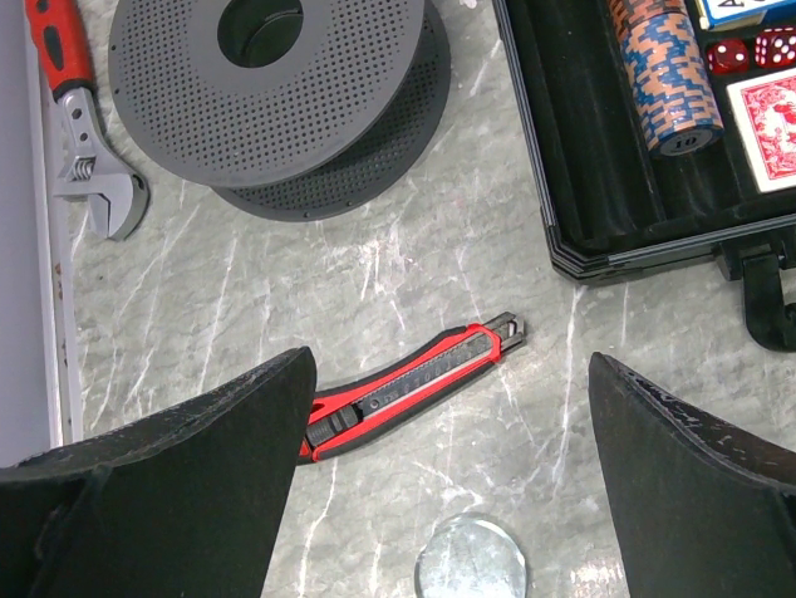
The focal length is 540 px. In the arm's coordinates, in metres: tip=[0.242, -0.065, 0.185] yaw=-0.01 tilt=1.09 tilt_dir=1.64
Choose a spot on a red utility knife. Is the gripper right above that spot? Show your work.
Red utility knife: pixel (357, 410)
Spot straight below the gripper: (508, 389)
Offset right in the image ≈ -0.088 m
Offset up in the image ≈ -0.013 m
Image right, in the arm's axes = (cos(yaw), sin(yaw)) = (cos(-0.01), sin(-0.01)) = (1.000, -0.010)
Image up, in the arm's axes = (-sin(yaw), cos(yaw)) = (0.010, 1.000)
Move = offset right × image right + offset up × image up = -0.088 × (1.000, -0.010) + (-0.013) × (0.010, 1.000) = (-0.088, -0.012) m
Target = tip + move = (0.242, -0.065) + (-0.088, -0.012) = (0.154, -0.077) m
Distance to move = √((-0.088)² + (-0.012)²) = 0.089 m
Lined up (within 0.02 m)? 0.089 ≥ 0.02, so no
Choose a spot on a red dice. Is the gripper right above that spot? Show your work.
Red dice: pixel (777, 42)
Spot straight below the gripper: (508, 389)
Offset right in the image ≈ 0.155 m
Offset up in the image ≈ 0.190 m
Image right, in the arm's axes = (cos(yaw), sin(yaw)) = (cos(-0.01), sin(-0.01)) = (1.000, -0.010)
Image up, in the arm's axes = (-sin(yaw), cos(yaw)) = (0.010, 1.000)
Move = offset right × image right + offset up × image up = 0.155 × (1.000, -0.010) + 0.190 × (0.010, 1.000) = (0.157, 0.188) m
Target = tip + move = (0.242, -0.065) + (0.157, 0.188) = (0.399, 0.123) m
Distance to move = √(0.157² + 0.188²) = 0.245 m
Lined up (within 0.02 m)? 0.245 ≥ 0.02, so no
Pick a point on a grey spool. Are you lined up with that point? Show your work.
Grey spool: pixel (279, 89)
Spot straight below the gripper: (508, 389)
Offset right in the image ≈ -0.121 m
Offset up in the image ≈ 0.162 m
Image right, in the arm's axes = (cos(yaw), sin(yaw)) = (cos(-0.01), sin(-0.01)) = (1.000, -0.010)
Image up, in the arm's axes = (-sin(yaw), cos(yaw)) = (0.010, 1.000)
Move = offset right × image right + offset up × image up = -0.121 × (1.000, -0.010) + 0.162 × (0.010, 1.000) = (-0.119, 0.163) m
Target = tip + move = (0.242, -0.065) + (-0.119, 0.163) = (0.123, 0.098) m
Distance to move = √((-0.119)² + 0.163²) = 0.202 m
Lined up (within 0.02 m)? 0.202 ≥ 0.02, so no
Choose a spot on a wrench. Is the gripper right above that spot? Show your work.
Wrench: pixel (98, 180)
Spot straight below the gripper: (508, 389)
Offset right in the image ≈ -0.285 m
Offset up in the image ≈ 0.143 m
Image right, in the arm's axes = (cos(yaw), sin(yaw)) = (cos(-0.01), sin(-0.01)) = (1.000, -0.010)
Image up, in the arm's axes = (-sin(yaw), cos(yaw)) = (0.010, 1.000)
Move = offset right × image right + offset up × image up = -0.285 × (1.000, -0.010) + 0.143 × (0.010, 1.000) = (-0.284, 0.146) m
Target = tip + move = (0.242, -0.065) + (-0.284, 0.146) = (-0.042, 0.081) m
Distance to move = √((-0.284)² + 0.146²) = 0.319 m
Lined up (within 0.02 m)? 0.319 ≥ 0.02, so no
